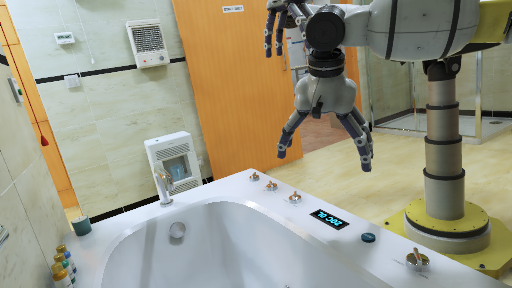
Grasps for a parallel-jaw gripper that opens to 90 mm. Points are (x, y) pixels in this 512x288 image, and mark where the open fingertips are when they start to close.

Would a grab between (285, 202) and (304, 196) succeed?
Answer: Yes

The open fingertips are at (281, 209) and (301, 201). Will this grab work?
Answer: No

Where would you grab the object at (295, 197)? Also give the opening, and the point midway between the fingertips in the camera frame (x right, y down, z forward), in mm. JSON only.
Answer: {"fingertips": [[286, 201], [304, 198]], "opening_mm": 61, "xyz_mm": [136, 191, 995]}

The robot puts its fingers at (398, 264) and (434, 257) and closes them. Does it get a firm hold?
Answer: Yes

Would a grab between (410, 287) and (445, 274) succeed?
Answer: No

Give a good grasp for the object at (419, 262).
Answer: [[400, 260], [436, 265]]

